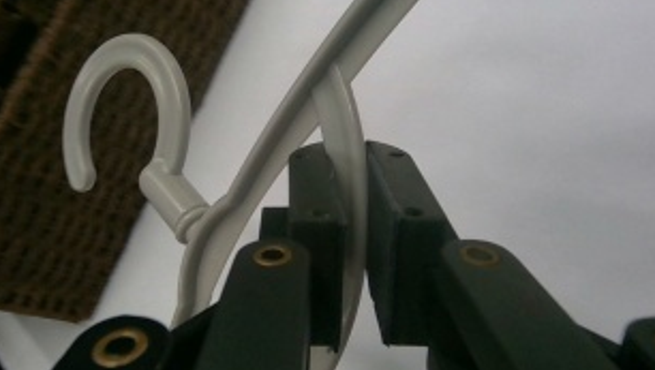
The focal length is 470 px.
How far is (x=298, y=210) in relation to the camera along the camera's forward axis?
0.265 feet

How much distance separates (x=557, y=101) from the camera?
0.210 meters

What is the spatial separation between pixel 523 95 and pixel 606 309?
0.098m

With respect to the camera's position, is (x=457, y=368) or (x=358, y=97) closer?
(x=457, y=368)

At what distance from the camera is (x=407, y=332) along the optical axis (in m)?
0.083

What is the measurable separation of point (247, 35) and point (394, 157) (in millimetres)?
298

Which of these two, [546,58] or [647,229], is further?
[546,58]

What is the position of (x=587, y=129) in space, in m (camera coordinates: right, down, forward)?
(0.109, -0.024, 0.199)

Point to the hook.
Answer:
[118,67]

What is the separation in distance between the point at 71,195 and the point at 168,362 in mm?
300

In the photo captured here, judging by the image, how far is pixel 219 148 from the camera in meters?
0.332

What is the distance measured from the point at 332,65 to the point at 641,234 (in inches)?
5.75

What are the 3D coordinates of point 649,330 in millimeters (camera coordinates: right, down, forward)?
(40, 18, 61)

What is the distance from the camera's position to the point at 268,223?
0.303 ft

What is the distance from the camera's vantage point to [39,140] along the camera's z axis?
0.947 ft

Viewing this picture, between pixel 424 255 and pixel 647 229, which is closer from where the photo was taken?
pixel 424 255

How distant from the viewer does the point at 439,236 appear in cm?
7.9

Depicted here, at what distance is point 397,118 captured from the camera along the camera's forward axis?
0.836 feet
